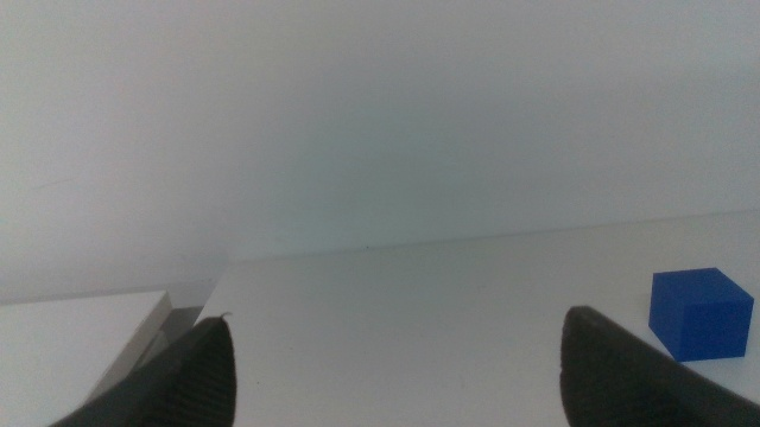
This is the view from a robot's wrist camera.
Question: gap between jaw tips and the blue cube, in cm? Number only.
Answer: 35.2

